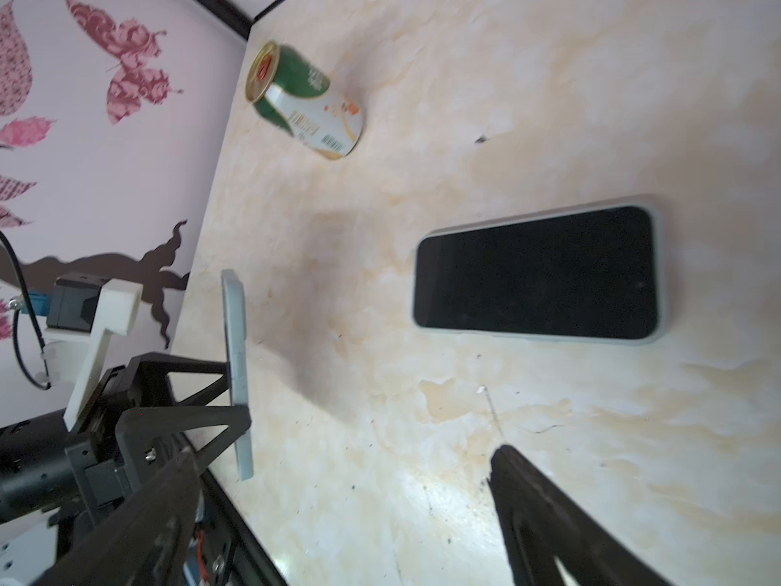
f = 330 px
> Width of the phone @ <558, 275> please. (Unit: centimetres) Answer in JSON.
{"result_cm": 7.5}
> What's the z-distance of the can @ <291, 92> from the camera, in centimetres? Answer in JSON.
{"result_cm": 29.7}
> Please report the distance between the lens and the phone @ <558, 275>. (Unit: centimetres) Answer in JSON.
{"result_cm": 20.1}
